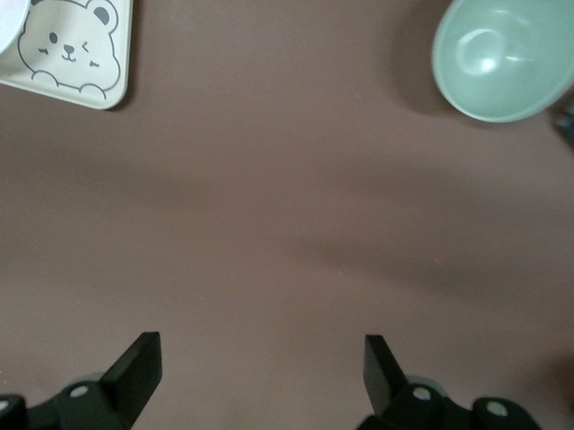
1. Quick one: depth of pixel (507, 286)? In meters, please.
Somewhere near 0.420 meters.
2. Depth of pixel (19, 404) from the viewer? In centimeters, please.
It's about 10.7 centimeters away.
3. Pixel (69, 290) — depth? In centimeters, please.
Maybe 49.0 centimeters.
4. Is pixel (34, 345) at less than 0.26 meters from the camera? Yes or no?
no
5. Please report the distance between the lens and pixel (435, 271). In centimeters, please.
About 42.3 centimeters from the camera.
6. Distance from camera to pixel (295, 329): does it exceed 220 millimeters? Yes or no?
yes
